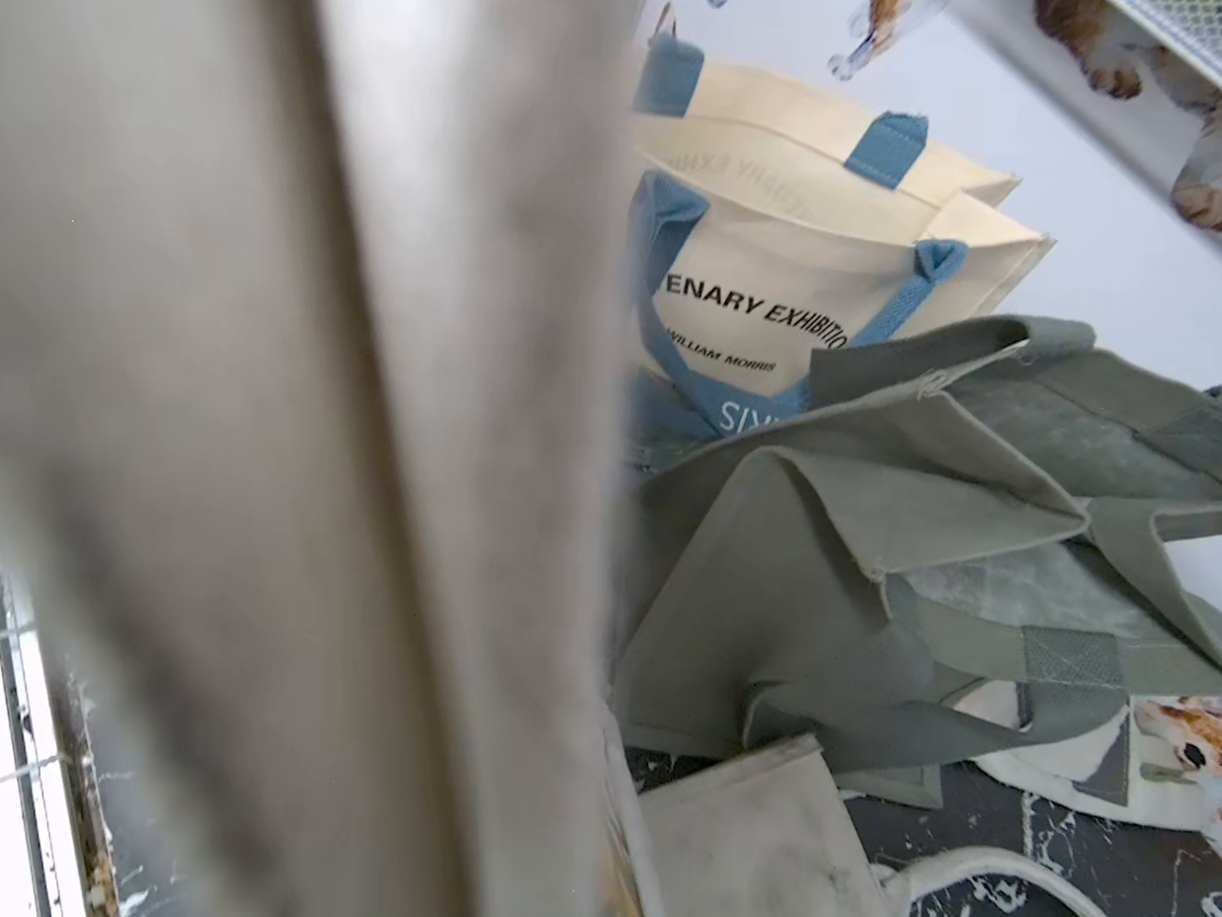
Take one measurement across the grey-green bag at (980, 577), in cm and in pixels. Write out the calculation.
Real size ≈ 20.7 cm
Edge pixels: (929, 333), (1016, 746)
Apparent size = sqrt((1016 - 929)^2 + (746 - 333)^2) = 422 px
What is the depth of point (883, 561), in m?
0.270
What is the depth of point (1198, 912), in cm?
47.1
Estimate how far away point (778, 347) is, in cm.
41.4
